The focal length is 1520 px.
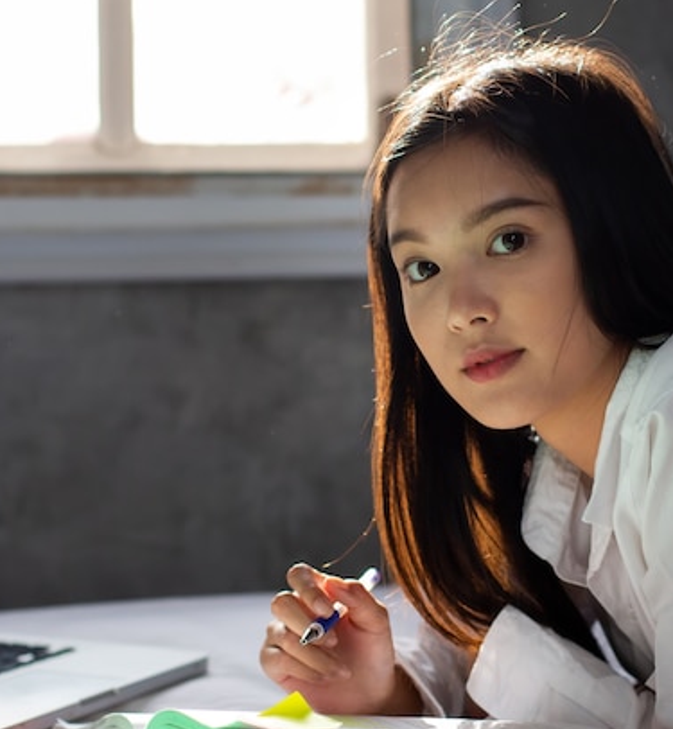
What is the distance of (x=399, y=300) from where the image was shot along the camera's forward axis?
1.36 metres

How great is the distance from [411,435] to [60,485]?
893 mm

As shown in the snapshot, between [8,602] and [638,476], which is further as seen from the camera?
[8,602]

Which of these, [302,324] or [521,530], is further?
[302,324]

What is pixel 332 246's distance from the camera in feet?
7.20

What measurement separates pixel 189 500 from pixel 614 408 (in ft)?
3.85

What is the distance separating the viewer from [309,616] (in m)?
1.17

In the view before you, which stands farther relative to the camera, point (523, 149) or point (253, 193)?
point (253, 193)

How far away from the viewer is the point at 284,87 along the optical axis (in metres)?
2.28

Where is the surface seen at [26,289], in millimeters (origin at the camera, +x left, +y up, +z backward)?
(429, 103, -2115)

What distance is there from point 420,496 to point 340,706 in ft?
0.80

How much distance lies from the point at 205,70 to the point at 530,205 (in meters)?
1.16

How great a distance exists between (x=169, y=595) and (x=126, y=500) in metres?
0.16

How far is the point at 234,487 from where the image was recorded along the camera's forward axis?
2.23 meters

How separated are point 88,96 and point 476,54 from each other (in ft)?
3.17

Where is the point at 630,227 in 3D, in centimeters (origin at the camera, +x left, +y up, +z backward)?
(-23, 11, -119)

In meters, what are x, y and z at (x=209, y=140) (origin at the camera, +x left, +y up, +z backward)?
(0.19, 0.33, -2.25)

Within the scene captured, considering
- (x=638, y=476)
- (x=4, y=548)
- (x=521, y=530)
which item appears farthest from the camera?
(x=4, y=548)

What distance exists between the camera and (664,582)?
1.03 metres

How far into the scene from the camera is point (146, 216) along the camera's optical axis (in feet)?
6.98

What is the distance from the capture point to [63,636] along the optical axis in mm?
1552

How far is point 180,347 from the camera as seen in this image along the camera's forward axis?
219 centimetres

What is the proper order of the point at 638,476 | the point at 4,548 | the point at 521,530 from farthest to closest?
the point at 4,548
the point at 521,530
the point at 638,476
